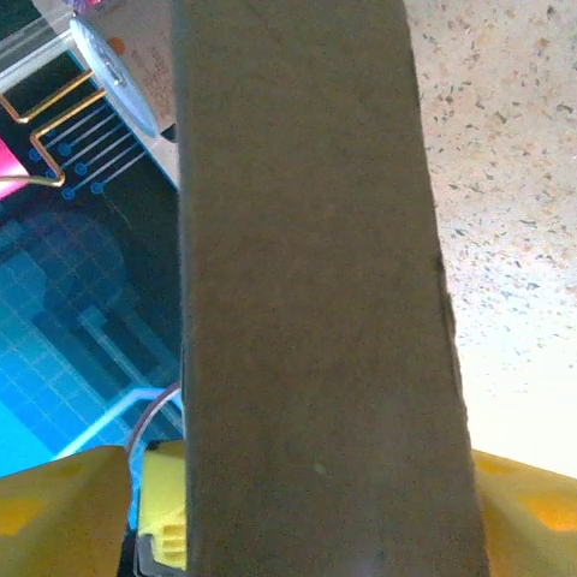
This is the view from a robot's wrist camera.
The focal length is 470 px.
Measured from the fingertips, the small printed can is two hundred thirty-four millimetres away.
